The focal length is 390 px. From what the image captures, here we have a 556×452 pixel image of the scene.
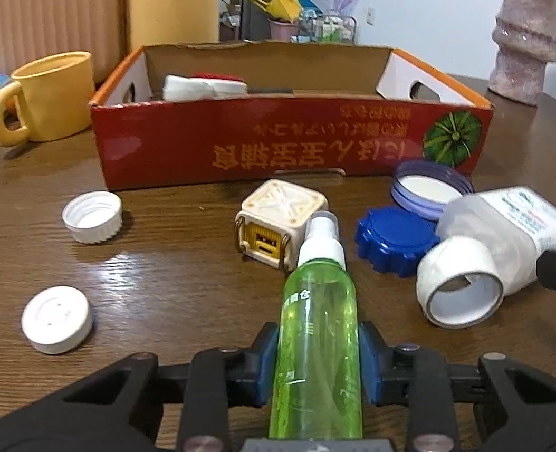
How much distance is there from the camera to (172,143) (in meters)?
0.272

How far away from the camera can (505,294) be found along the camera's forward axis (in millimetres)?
197

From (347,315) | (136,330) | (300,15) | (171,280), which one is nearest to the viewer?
(347,315)

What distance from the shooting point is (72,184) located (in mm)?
301

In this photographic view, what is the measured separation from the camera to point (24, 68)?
36.3 centimetres

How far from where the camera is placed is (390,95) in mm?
477

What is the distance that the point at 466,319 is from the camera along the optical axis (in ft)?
0.627

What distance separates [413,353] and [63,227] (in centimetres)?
24.9

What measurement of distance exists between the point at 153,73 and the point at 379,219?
0.353 metres

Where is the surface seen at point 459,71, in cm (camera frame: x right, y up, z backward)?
(57.9, 51.0, -112.2)

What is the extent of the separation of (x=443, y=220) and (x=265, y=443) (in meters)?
0.206

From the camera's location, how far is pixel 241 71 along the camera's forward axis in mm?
467

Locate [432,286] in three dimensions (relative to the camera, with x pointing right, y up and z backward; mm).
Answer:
(76, -30, -183)

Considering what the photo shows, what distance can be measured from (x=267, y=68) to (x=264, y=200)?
30.1 centimetres

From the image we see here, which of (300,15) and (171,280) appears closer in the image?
(171,280)

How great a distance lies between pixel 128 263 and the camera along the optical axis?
22.8 centimetres

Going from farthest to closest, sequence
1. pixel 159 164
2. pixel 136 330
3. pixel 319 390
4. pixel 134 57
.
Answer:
pixel 134 57 > pixel 159 164 > pixel 136 330 > pixel 319 390

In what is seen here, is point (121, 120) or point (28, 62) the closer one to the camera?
point (121, 120)

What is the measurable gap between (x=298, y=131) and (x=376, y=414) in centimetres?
20.1

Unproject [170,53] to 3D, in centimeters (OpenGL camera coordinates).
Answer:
(-13.4, 20.8, -43.5)

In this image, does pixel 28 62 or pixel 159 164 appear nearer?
pixel 159 164

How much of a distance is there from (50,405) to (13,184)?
0.316m

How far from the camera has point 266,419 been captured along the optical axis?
0.153m
